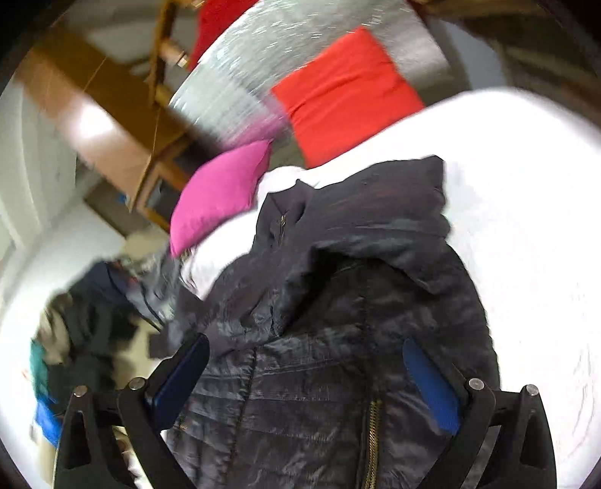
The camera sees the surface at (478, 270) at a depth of 16.4 centimeters.
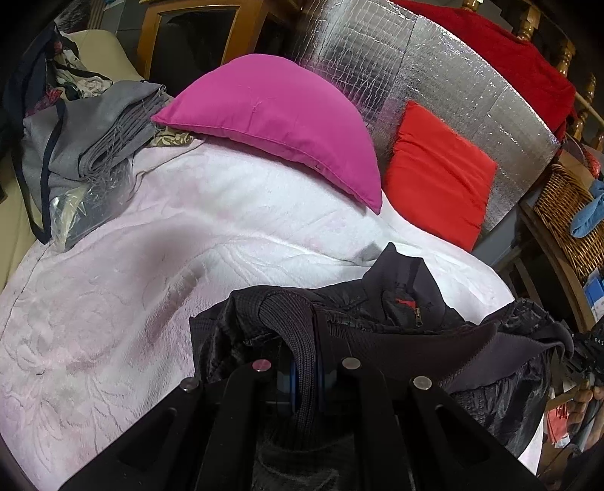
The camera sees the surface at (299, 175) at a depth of 35.9 centimeters.
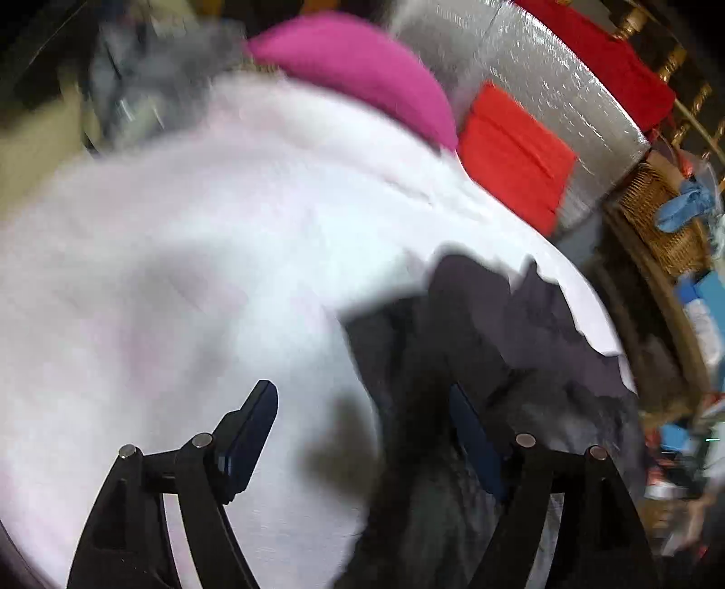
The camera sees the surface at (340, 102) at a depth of 37.0 centimeters.
